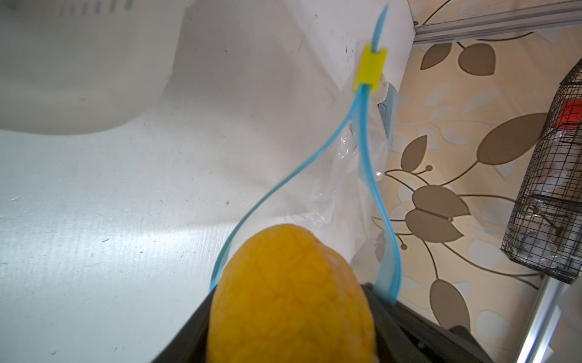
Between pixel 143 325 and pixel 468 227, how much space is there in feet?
2.274

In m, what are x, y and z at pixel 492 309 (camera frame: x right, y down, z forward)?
(0.487, 0.288, 0.486)

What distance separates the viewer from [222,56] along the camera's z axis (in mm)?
201

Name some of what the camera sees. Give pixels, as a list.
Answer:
- yellow slider (370, 70)

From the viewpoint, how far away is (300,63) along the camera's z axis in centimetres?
28.1

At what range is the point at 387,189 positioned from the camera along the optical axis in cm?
65.5

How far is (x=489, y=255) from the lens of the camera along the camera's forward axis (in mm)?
497

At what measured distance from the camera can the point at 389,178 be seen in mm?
655

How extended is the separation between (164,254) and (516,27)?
84.2 cm

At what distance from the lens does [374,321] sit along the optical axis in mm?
70

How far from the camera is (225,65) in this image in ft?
0.676

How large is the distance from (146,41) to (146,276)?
0.676 ft

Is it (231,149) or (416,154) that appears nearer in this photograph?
(231,149)

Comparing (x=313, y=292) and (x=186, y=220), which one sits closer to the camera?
(x=313, y=292)

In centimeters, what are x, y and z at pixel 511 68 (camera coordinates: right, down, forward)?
(54.7, -26.3, 50.0)

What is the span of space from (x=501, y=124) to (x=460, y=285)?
1.295 feet

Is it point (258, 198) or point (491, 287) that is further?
point (491, 287)

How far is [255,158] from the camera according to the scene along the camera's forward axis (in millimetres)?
266
